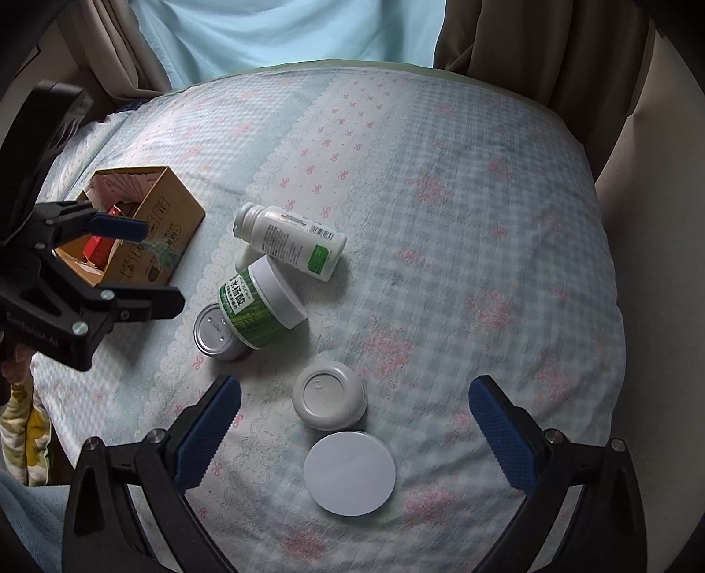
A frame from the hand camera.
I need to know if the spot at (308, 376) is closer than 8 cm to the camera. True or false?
False.

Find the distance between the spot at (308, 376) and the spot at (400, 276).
12.9 cm.

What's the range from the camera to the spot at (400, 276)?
26.0 cm.

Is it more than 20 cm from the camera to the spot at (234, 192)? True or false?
True.

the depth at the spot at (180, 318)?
27.9 cm.

